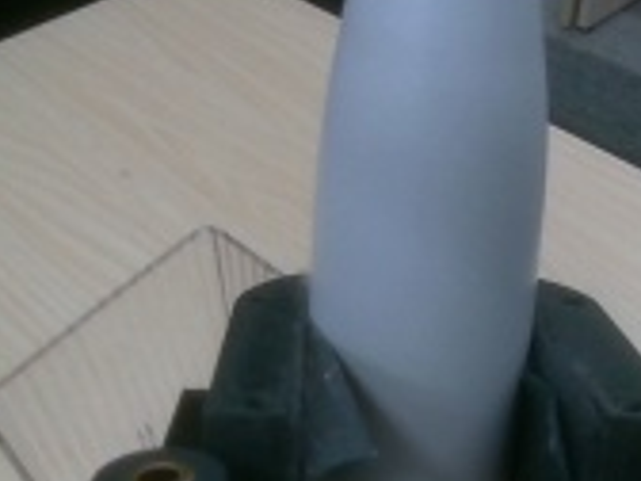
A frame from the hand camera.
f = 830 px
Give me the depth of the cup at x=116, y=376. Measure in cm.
Depth: 26.6 centimetres.
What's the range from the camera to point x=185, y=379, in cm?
About 28.9 centimetres.
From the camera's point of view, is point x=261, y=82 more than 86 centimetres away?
No
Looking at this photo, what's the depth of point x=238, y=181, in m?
Its depth is about 0.457 metres.
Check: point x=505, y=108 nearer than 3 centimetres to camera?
No
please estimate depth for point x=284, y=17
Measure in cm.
58.3 centimetres, roughly.
